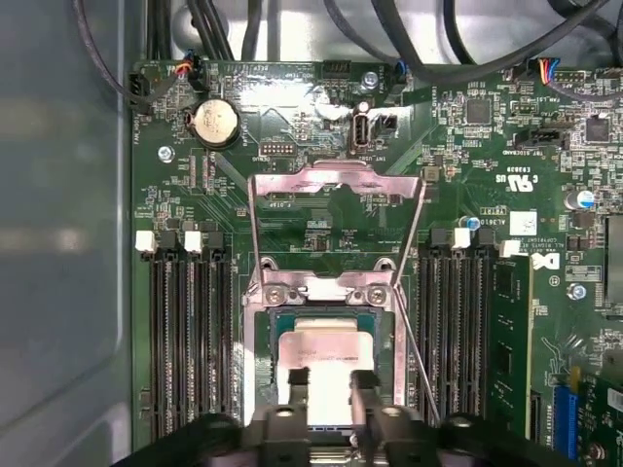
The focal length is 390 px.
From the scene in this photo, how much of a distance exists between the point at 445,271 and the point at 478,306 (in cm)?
2.3

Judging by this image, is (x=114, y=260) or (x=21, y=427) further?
(x=114, y=260)

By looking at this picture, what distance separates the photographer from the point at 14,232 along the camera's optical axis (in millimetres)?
109

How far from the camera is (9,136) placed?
107 millimetres

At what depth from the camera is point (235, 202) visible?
0.594ft

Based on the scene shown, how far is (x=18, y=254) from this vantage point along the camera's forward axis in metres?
0.111

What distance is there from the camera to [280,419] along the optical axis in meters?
0.106

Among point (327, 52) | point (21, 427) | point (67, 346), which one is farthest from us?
point (327, 52)

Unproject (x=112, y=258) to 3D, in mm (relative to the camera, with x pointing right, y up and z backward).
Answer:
(-87, -9, -167)

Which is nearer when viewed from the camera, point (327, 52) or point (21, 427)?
point (21, 427)

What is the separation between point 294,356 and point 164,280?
0.227ft

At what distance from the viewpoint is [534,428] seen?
0.182 metres

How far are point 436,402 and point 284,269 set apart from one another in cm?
9.6

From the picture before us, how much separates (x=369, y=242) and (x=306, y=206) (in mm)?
34

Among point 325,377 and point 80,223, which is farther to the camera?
point 325,377

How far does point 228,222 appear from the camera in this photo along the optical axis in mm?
181

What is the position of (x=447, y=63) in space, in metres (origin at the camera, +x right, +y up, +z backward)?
(0.069, 0.089, -0.195)

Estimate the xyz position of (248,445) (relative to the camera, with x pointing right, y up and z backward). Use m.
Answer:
(-0.016, -0.053, -0.098)

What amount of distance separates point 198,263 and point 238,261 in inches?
0.73

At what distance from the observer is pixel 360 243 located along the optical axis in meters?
0.183

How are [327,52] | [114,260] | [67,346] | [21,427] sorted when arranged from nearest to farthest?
[21,427] → [67,346] → [114,260] → [327,52]

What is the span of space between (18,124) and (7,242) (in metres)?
0.034

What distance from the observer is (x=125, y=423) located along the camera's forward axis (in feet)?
0.587
